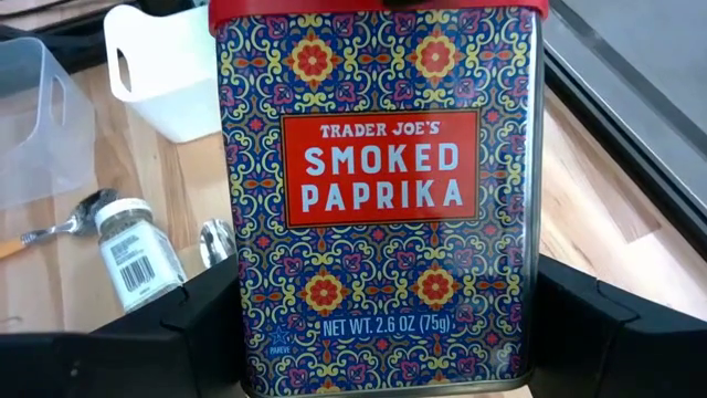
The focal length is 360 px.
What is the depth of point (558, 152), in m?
0.365
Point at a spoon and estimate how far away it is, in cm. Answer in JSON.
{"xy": [80, 226], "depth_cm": 34.1}
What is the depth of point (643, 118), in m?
1.354
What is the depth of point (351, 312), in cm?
6.7
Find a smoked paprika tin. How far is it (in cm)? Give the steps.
Pixel: (381, 98)
Endpoints: (232, 198), (538, 198)
Apparent size = 538 - 232 = 306 px
Actual size ~ 5.7 cm
Distance from the camera = focal length * actual size / apparent size = 360 * 5.7 / 306 = 6.7 cm
